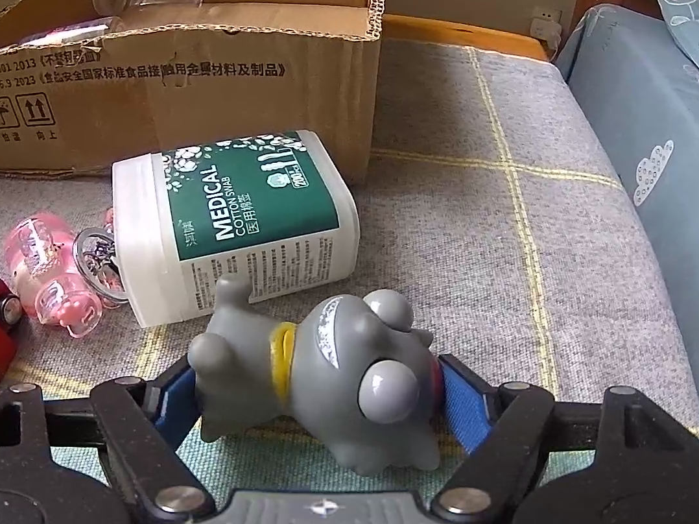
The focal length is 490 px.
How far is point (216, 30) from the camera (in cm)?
17.0
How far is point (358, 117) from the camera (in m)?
0.195
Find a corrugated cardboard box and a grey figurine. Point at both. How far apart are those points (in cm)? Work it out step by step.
Corrugated cardboard box: pixel (281, 44), depth ≈ 17.3 cm
Grey figurine: pixel (356, 375), depth ≈ 10.8 cm
Offset across the image ≈ 10.9 cm
Depth offset = 17.3 - 10.8 = 6.5 cm
Straight-line distance = √(offset across the image² + depth offset²) = √(10.9² + 6.5²) = 12.7 cm
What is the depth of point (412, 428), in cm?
11.0
